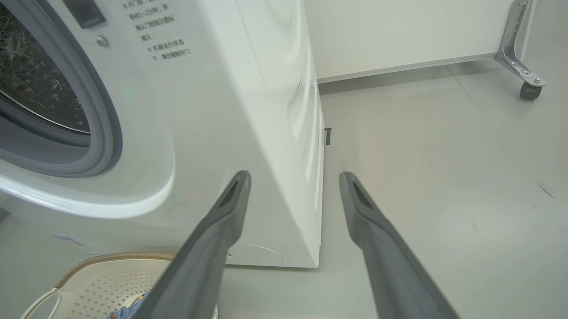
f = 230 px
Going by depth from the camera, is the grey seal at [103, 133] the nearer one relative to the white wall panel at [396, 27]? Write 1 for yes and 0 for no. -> 1
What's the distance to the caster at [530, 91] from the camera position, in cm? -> 57 cm
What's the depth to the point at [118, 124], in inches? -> 9 in
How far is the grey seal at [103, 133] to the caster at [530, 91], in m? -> 0.92 m
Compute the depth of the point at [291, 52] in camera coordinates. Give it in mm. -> 321 mm
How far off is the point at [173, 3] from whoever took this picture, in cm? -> 12 cm
